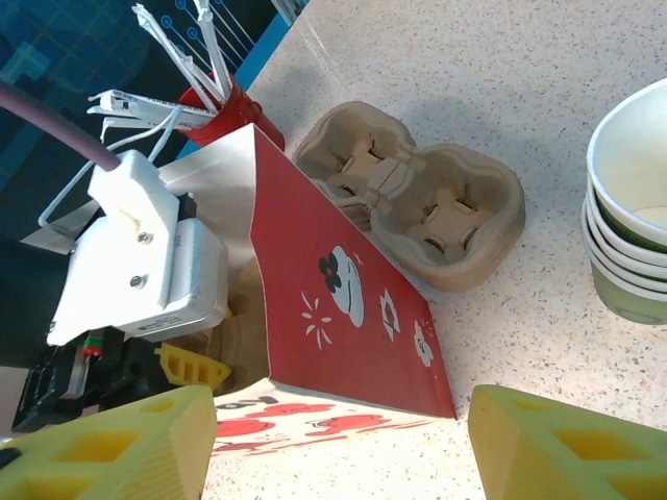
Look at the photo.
Between pixel (138,270) and pixel (439,286), the one that lies farther from the camera is pixel (439,286).
From the viewpoint of this photo, pixel (335,238) is 8.2 inches away.
Depth-wise, of pixel (229,339) and pixel (106,364), the nearer is pixel (106,364).
